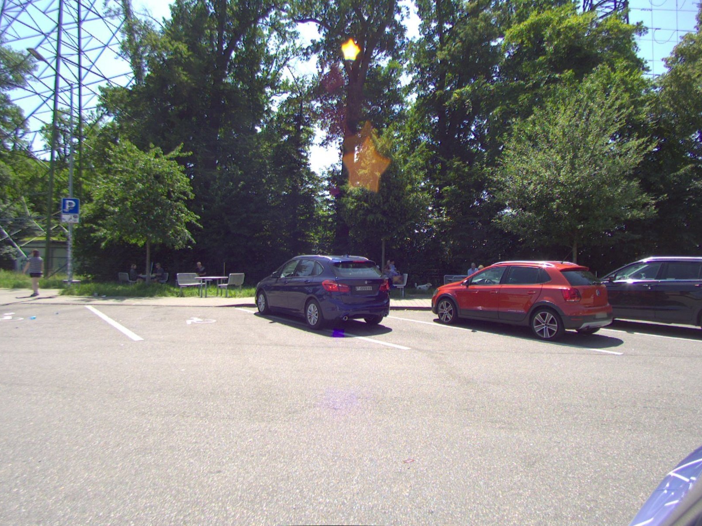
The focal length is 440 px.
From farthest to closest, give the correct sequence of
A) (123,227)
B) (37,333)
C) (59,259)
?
(59,259) > (123,227) > (37,333)

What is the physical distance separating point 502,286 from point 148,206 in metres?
14.8

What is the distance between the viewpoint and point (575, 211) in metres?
16.9

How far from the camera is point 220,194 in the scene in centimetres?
2581

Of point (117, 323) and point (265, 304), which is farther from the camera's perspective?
point (265, 304)

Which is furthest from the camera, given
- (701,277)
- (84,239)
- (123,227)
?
(84,239)

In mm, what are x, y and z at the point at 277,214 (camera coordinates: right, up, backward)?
(-4810, 3063, -28150)

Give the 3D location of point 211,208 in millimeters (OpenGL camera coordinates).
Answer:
(-8621, 3212, -26440)

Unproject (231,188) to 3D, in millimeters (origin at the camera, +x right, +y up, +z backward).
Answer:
(-7372, 4421, -26481)

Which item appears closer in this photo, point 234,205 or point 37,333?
point 37,333

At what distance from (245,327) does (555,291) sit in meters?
6.22

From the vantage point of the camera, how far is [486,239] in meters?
26.5

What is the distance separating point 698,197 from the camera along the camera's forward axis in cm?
1951

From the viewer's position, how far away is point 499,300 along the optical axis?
9.31 metres

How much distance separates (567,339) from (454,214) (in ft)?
61.7

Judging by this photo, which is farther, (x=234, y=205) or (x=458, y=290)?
(x=234, y=205)

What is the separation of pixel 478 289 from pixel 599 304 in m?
2.30

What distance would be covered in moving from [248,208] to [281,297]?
17.9 meters

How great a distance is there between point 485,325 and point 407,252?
17.0m

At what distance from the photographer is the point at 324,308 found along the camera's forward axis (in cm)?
896

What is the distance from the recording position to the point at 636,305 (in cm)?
984

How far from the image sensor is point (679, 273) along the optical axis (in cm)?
938

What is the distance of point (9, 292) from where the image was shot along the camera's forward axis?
16.5 meters
